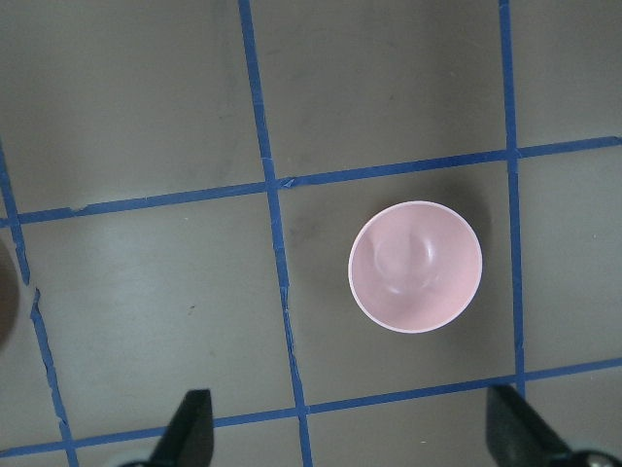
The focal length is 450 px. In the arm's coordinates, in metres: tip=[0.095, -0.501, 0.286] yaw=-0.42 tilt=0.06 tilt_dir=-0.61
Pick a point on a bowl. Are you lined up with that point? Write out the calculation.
Bowl: pixel (415, 255)
Where the gripper would land: (309, 260)
Gap right in the picture ≈ 0.106 m
Gap up in the picture ≈ 0.001 m
Picture right, in the arm's axes = (cos(yaw), sin(yaw)) = (cos(-0.42), sin(-0.42)) = (0.913, -0.408)
Picture up, in the arm's axes = (-sin(yaw), cos(yaw)) = (0.408, 0.913)
Move = gap right * picture right + gap up * picture up = 0.106 * (0.913, -0.408) + 0.001 * (0.408, 0.913) = (0.097, -0.042) m
Goal = tip + move = (0.095, -0.501) + (0.097, -0.042) = (0.192, -0.543) m
Distance to move = sqrt(0.097^2 + (-0.042)^2) = 0.106 m
Lined up (within 0.02 m)? 0.106 >= 0.02, so no
